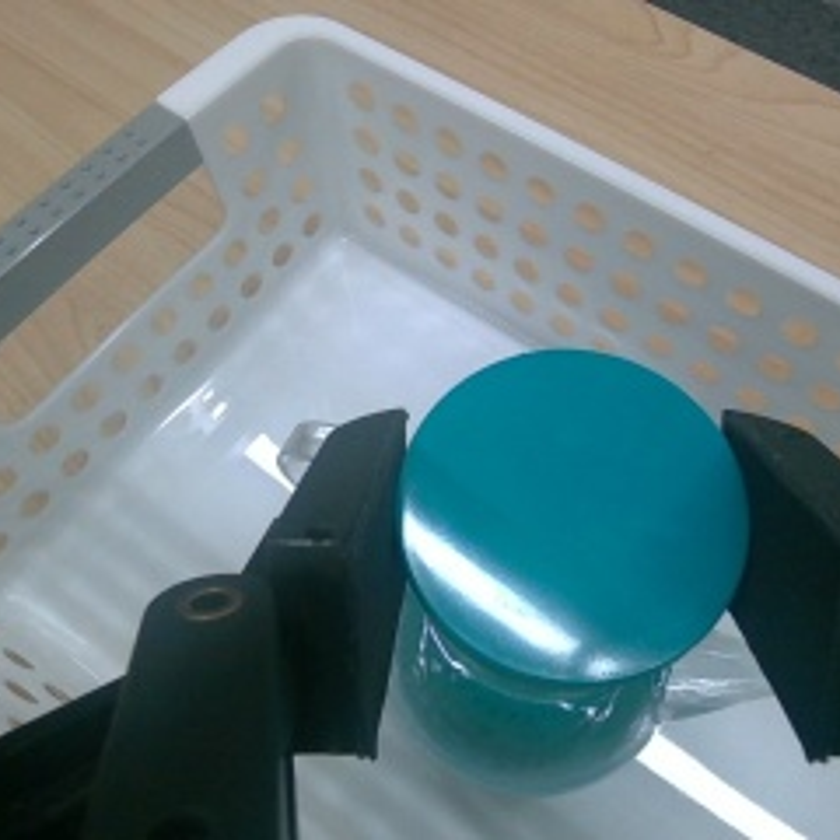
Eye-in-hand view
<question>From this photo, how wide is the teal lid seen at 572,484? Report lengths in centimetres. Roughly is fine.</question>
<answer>4 cm</answer>
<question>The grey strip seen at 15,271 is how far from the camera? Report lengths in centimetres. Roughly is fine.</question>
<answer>16 cm</answer>
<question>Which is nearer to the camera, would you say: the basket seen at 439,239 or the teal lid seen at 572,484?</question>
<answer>the teal lid</answer>
